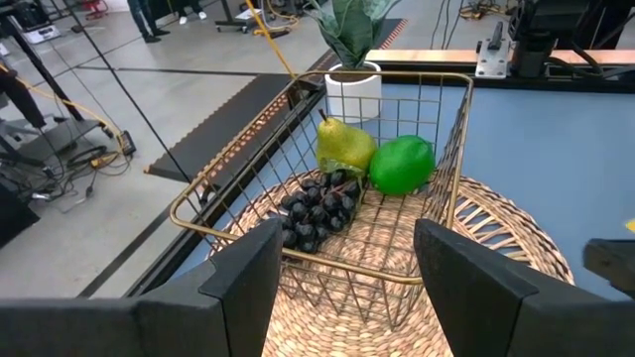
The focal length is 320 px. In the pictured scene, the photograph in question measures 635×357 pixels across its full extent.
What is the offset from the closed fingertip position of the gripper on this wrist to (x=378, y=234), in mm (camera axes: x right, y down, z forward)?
(57, 42, 262)

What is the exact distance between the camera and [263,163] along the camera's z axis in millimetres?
512

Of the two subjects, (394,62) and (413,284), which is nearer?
(413,284)

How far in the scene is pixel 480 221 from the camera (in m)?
0.359

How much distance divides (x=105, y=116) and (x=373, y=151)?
3.285 metres

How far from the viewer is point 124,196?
6.498ft

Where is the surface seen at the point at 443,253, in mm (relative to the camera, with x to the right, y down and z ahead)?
(33, 19, 86)

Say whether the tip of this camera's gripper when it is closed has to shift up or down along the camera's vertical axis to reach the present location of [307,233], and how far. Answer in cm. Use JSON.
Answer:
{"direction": "down", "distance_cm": 3.5}

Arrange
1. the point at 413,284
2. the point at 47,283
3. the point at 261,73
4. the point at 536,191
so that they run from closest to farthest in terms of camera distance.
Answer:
the point at 413,284, the point at 536,191, the point at 47,283, the point at 261,73

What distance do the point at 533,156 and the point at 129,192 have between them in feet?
7.119

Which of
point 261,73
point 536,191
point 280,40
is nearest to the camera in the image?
point 536,191

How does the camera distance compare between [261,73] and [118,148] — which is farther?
[261,73]

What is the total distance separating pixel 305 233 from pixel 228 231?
0.423 feet

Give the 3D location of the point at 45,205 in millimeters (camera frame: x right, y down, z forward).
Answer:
(-1797, 156, 2075)

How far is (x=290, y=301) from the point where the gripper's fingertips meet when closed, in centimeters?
24.3

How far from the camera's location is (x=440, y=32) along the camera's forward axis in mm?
2939

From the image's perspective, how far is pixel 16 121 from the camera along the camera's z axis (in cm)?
274.4

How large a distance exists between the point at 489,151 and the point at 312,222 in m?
0.277

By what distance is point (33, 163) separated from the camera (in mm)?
2290

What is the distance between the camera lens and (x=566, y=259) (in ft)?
1.028

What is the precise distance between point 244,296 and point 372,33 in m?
0.477

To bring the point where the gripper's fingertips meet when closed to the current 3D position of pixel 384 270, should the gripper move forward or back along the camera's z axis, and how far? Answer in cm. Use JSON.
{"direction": "forward", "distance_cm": 22.6}

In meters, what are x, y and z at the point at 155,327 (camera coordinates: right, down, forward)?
(-0.021, 0.018, 0.040)

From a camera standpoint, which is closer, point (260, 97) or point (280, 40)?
point (260, 97)

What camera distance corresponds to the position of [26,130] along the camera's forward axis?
102.51 inches

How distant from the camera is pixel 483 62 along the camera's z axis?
59.9 centimetres

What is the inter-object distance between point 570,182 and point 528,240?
0.118 m
